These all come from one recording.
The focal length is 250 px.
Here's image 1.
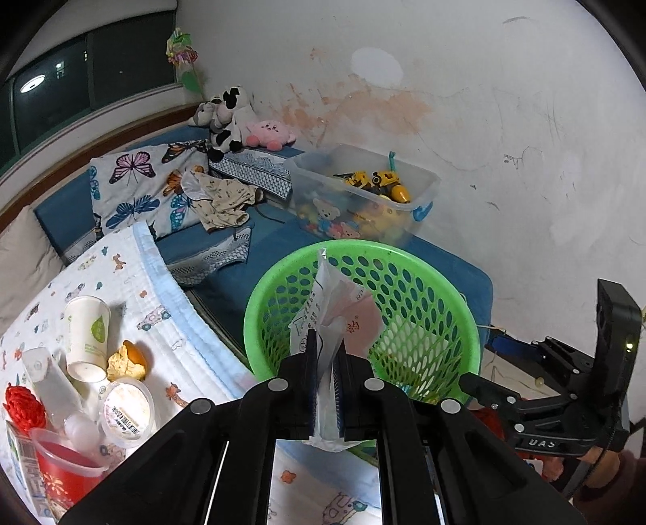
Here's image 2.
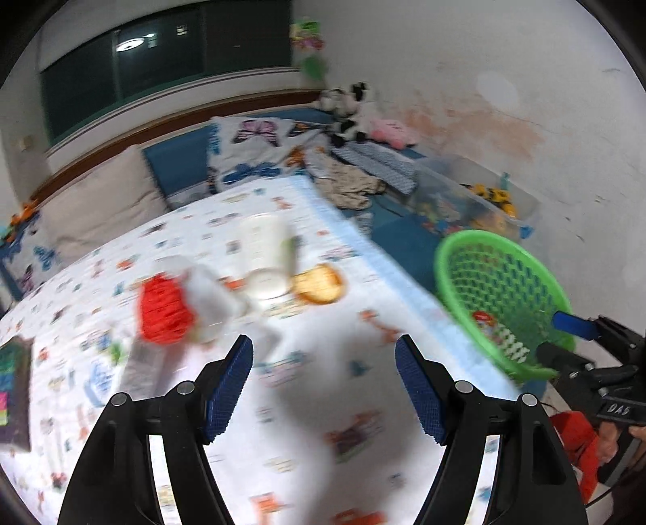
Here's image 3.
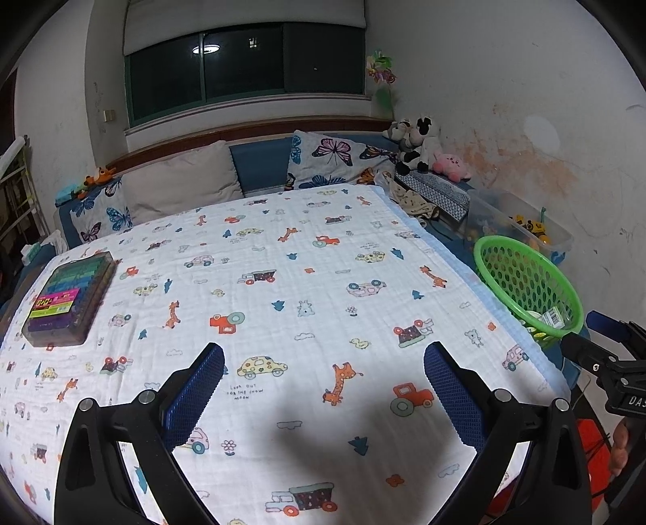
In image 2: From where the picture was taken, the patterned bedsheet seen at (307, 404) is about 0.195 m away.
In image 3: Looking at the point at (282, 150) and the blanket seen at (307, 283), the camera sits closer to the blanket seen at (307, 283).
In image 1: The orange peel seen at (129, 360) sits 0.186 m from the camera.
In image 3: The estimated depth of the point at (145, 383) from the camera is 0.208 m.
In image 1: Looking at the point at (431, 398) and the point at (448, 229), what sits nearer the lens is the point at (431, 398).
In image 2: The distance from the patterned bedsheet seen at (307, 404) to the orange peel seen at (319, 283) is 0.126 m.
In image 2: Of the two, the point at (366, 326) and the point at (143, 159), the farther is the point at (143, 159).
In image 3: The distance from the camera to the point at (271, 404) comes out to 0.206 m.
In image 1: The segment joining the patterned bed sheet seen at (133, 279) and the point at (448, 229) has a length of 0.910 m.
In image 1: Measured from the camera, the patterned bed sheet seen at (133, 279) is 0.291 m away.
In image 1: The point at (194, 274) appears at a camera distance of 0.711 m.
